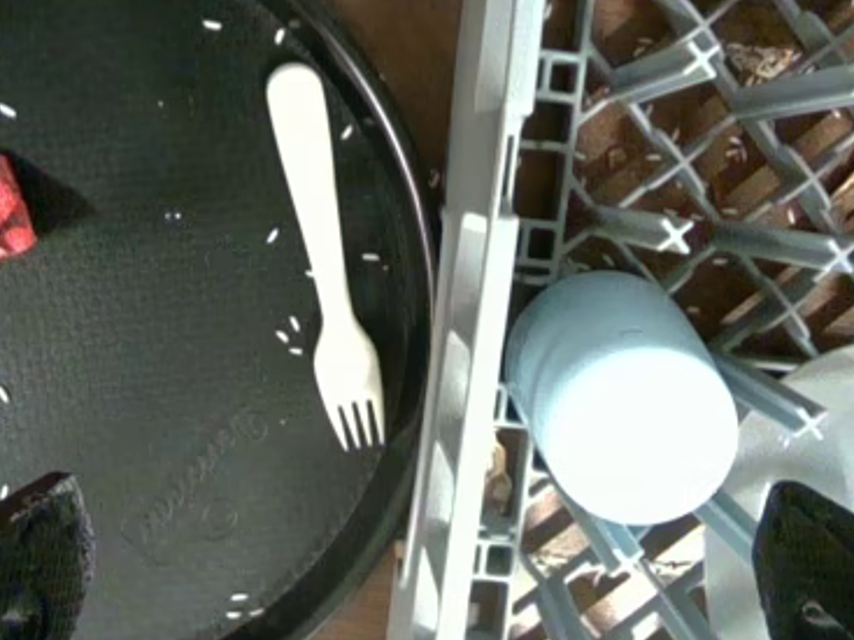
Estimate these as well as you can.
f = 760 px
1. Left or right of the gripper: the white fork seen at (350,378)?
left
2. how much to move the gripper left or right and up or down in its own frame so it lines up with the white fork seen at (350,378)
left by 2.7 centimeters; down by 11.1 centimeters
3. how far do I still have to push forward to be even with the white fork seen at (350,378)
19.0 centimeters
